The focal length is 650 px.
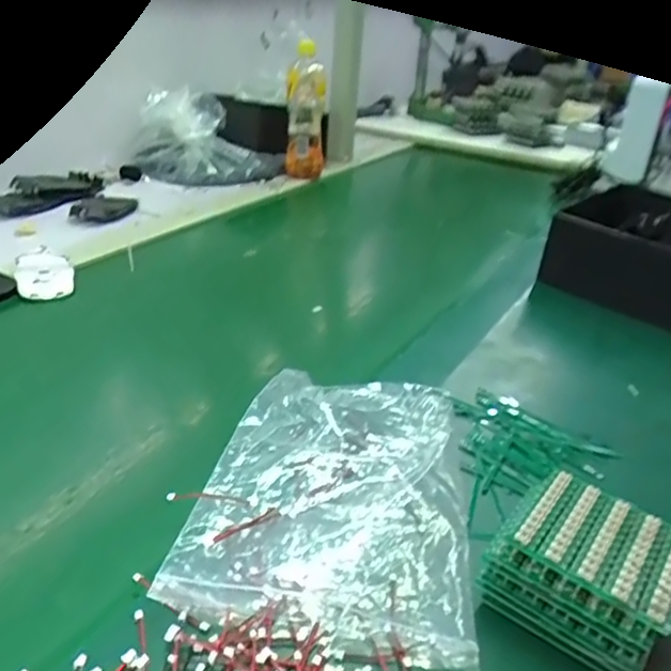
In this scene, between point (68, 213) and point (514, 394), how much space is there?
657 millimetres

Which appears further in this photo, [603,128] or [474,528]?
[603,128]

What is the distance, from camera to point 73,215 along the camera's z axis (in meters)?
0.89

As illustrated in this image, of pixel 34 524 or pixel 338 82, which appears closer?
pixel 34 524

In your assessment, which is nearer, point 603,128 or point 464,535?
point 464,535

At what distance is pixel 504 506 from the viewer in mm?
450

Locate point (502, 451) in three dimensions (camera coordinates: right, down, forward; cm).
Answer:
(12.8, 8.9, 49.7)

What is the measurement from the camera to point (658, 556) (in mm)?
379

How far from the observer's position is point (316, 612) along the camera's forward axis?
1.165 ft

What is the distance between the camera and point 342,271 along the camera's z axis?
1085 millimetres

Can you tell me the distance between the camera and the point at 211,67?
1.29 m

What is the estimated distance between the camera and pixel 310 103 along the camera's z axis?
111.3cm

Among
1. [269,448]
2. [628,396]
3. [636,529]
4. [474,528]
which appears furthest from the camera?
[628,396]

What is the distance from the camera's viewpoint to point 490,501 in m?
0.45

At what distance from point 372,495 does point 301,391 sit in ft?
0.40

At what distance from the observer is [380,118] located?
170.4 cm

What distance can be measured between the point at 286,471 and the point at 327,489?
0.03 m

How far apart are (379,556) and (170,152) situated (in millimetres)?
891

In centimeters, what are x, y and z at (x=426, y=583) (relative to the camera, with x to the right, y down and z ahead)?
(5.4, 14.6, 38.2)

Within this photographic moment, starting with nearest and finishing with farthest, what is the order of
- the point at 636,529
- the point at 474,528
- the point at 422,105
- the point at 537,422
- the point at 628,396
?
the point at 636,529, the point at 474,528, the point at 537,422, the point at 628,396, the point at 422,105

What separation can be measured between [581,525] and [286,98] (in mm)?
953

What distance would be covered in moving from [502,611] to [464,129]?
1.34 meters

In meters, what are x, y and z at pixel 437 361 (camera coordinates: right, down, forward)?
(0.092, 0.024, 0.583)
